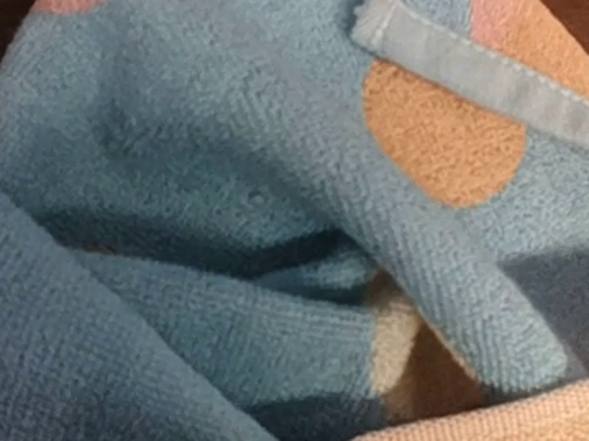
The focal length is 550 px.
Q1. Point (570, 43) vs point (138, 313): is the first one nearer the camera? Write 1 for yes and 0 for no.
A1. 0

Q2. Distance of point (497, 38) relative to point (192, 236) in centimetres? Roughly is fine. Say it as you would aloud.
A2. Nine centimetres

Q3. Please tell me the depth of point (261, 107) as seen from the camera. Give it in centimetres. Roughly is fine. Say it as you would aloud.
A3. Ten centimetres

Q4. Give me the range from the camera to point (497, 38). Give it in centimetres. Roughly is fine. Say it as you would aloud.
A4. Thirteen centimetres

